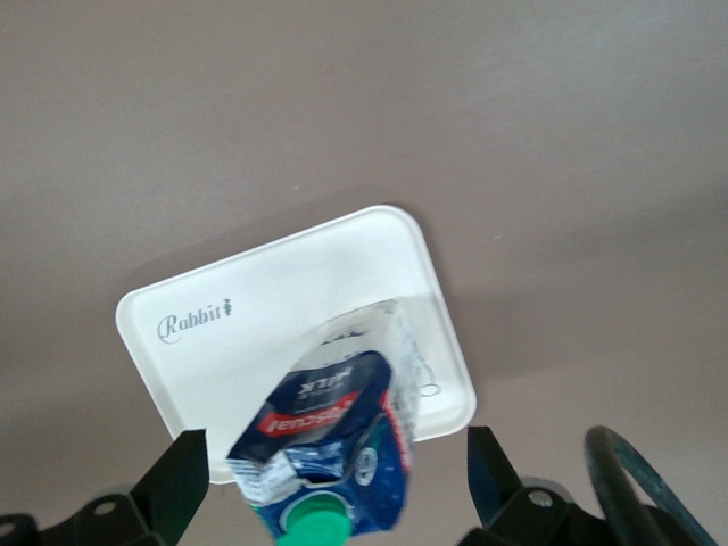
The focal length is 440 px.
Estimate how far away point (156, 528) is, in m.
0.113
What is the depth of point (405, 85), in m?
0.345
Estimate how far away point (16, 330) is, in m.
0.463
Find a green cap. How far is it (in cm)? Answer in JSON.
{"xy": [316, 522], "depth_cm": 19.6}
